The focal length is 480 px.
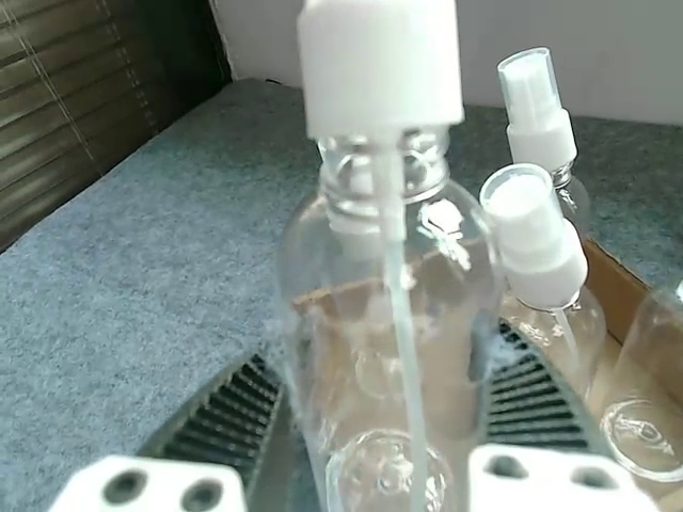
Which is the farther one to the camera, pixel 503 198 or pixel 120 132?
pixel 120 132

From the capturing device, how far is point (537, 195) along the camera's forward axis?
125 millimetres

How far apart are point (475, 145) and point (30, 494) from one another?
15.10 inches

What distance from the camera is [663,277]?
0.278m

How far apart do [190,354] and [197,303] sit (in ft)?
0.141

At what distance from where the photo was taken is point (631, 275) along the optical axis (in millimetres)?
232

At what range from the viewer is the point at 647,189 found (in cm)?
33.2

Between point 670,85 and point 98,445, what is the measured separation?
45.1cm

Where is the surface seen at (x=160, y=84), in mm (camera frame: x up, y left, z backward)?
(193, 205, -551)

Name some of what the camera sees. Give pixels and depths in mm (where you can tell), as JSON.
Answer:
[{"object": "dark slatted blind", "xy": [75, 96], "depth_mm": 480}, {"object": "clear bottle", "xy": [384, 310]}]

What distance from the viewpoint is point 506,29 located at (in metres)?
0.389

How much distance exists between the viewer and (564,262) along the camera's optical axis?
137mm

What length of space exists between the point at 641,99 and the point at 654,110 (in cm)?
1.3

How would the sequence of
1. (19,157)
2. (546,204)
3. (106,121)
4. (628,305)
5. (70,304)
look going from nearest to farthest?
(546,204)
(628,305)
(70,304)
(19,157)
(106,121)

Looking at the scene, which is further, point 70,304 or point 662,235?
point 70,304

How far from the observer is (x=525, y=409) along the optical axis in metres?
0.094

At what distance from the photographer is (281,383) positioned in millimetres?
110

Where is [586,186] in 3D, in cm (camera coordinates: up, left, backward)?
(4.9, -17.6, -34.5)
